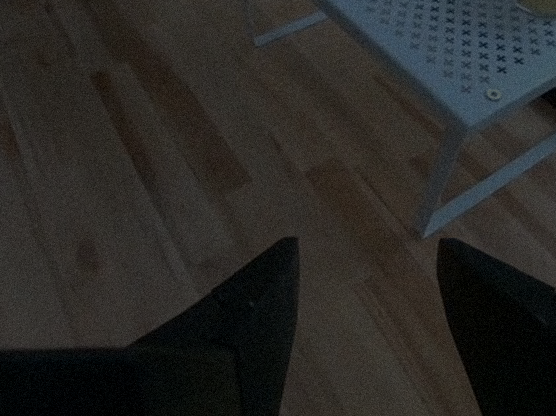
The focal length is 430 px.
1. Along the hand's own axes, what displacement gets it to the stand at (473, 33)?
right: 8.4 cm, up: 4.8 cm, forward: 21.1 cm
